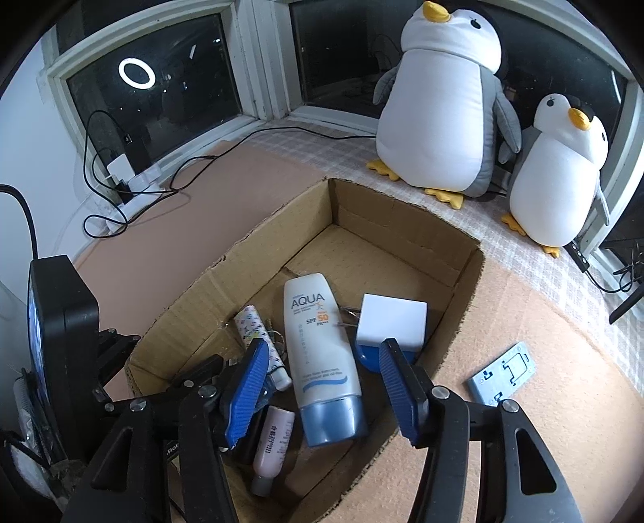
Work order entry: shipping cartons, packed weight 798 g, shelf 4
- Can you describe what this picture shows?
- A black gripper with blue pads reaches toward an open cardboard box of small toiletries and other items, with two plush penguins sitting by the windows behind it.
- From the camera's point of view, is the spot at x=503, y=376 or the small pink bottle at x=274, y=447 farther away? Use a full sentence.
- Of the small pink bottle at x=274, y=447 and the spot at x=503, y=376, the more remote from the camera is the spot at x=503, y=376.
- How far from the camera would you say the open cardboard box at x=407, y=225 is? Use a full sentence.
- The range from the camera to the open cardboard box at x=407, y=225 is 214 mm.
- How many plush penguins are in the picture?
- Two penguins.
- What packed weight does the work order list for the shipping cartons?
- The packed weight is listed as 798 g.
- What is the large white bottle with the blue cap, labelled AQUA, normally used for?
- It appears to be sunscreen, which is used to protect skin from the sun.
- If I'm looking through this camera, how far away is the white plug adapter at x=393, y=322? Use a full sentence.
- The white plug adapter at x=393, y=322 has a depth from the camera of 162 mm.
